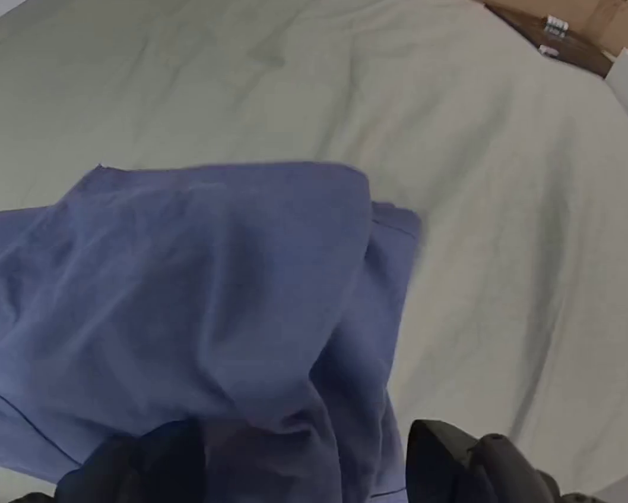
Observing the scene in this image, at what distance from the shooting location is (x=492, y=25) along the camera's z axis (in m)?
0.344

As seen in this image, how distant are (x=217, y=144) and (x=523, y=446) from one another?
0.807 feet

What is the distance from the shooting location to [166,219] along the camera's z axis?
199 millimetres

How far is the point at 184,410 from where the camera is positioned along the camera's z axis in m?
0.147

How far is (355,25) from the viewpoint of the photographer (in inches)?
11.67

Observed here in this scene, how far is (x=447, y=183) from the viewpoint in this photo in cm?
19.8

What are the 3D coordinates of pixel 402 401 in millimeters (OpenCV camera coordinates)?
(40, 66, 138)

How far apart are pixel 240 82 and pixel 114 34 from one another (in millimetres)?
234

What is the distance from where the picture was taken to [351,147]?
0.681 feet

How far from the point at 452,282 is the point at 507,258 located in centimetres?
4.2

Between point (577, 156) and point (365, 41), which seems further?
point (365, 41)

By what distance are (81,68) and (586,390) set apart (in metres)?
0.506

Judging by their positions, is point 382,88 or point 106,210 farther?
point 382,88

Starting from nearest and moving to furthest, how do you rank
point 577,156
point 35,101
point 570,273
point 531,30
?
1. point 570,273
2. point 577,156
3. point 35,101
4. point 531,30

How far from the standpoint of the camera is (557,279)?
17.0cm

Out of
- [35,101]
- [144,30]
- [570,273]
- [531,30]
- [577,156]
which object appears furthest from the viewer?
[531,30]

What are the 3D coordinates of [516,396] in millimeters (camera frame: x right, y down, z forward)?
(102, 69, 138)

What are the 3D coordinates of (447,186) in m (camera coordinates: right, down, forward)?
(0.082, -0.041, 0.196)

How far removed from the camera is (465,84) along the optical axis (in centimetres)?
25.6

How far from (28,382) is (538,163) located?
0.375 meters

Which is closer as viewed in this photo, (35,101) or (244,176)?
(244,176)

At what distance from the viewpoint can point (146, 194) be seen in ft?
0.695

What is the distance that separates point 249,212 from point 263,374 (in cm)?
9.8
